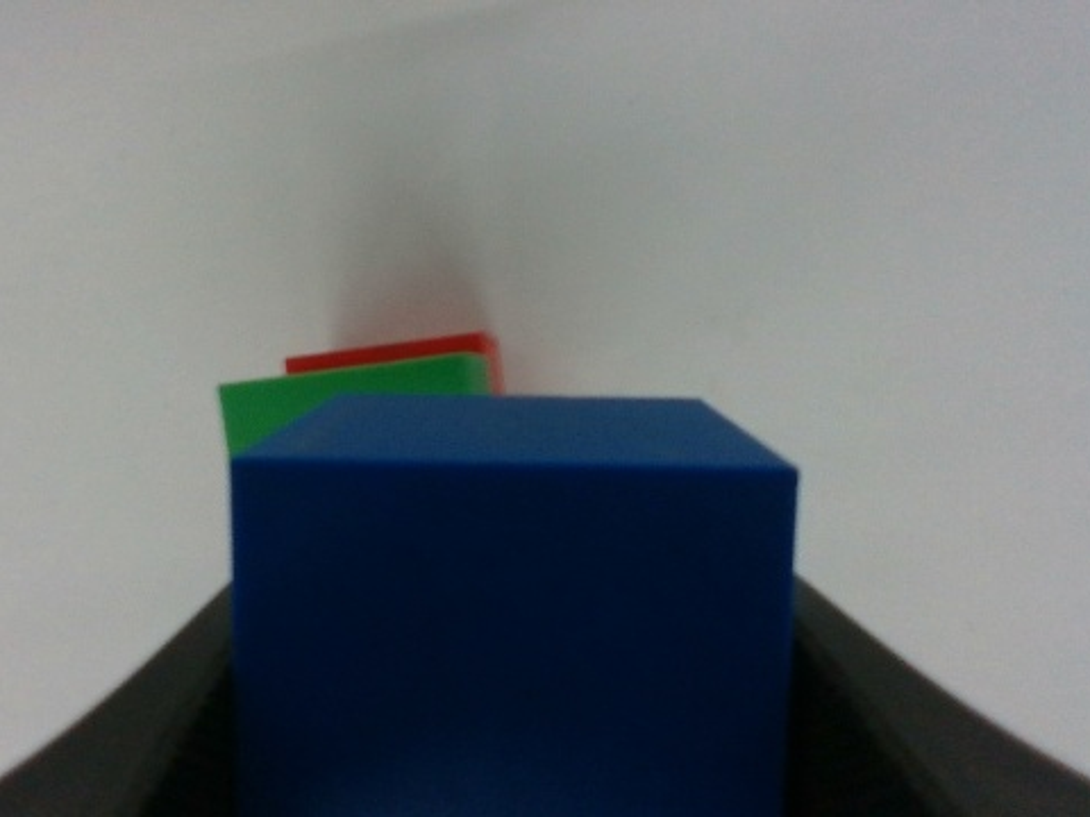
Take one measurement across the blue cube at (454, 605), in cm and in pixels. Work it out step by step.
Physical size ≈ 5.5 cm
Opposite edges: (232, 605), (793, 605)
Size in pixels = 793 - 232 = 561 px
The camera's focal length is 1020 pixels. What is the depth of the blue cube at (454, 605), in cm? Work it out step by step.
Depth = focal length · physical size / size in pixels = 1020 · 5.5 / 561 = 10.0 cm
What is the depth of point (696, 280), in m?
0.284
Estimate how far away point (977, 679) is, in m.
0.277
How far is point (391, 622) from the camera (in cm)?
10.1
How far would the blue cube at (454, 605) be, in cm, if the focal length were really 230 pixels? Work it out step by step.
Depth = focal length · physical size / size in pixels = 230 · 5.5 / 561 = 2.3 cm
